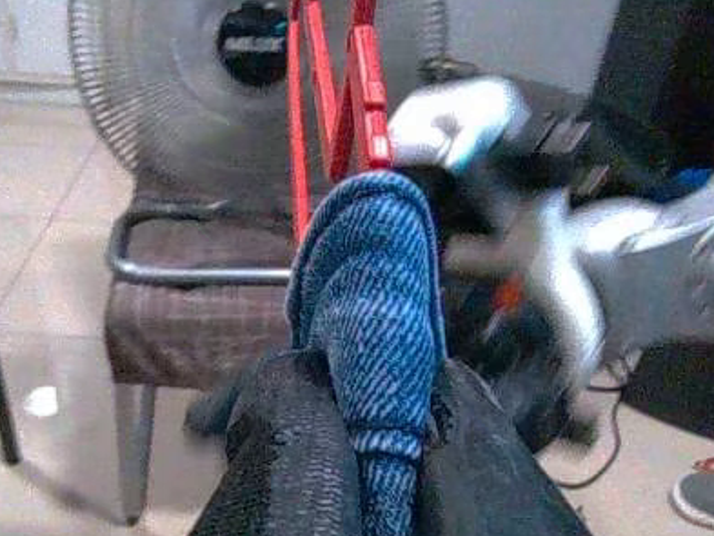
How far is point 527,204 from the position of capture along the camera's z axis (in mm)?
252

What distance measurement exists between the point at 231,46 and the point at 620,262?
2.254 ft

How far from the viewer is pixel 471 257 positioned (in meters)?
0.255

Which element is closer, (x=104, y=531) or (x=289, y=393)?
(x=289, y=393)

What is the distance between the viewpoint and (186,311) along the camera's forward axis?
0.942 metres

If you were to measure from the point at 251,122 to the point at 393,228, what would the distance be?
876 millimetres

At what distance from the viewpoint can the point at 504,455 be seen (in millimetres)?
72

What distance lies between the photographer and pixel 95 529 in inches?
41.89

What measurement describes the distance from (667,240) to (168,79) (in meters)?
0.751

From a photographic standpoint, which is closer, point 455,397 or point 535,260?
point 455,397

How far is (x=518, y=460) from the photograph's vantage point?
0.073 m

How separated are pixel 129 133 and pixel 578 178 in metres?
0.801

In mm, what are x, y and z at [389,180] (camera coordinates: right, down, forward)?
(4, -10, 90)

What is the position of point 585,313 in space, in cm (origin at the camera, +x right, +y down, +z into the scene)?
(7.6, 1.6, 25.1)

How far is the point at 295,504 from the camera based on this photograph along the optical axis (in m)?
0.061

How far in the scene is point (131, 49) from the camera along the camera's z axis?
89.4 centimetres

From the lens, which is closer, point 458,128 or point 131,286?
point 458,128

